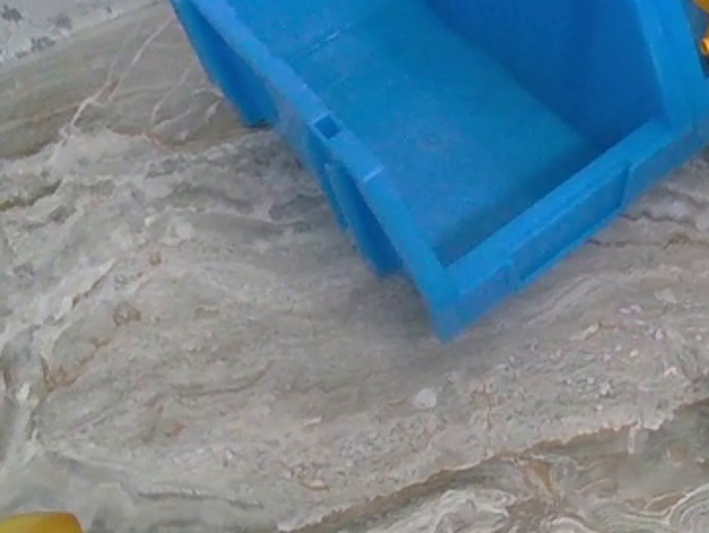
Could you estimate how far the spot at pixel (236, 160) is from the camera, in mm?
Approximately 459 mm
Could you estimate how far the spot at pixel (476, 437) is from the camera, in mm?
Approximately 345 mm
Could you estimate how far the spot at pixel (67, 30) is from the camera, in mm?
Approximately 564 mm
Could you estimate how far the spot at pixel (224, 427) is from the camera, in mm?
Approximately 375 mm
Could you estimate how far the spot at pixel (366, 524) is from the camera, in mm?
Approximately 336 mm
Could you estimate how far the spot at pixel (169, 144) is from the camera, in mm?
Approximately 477 mm
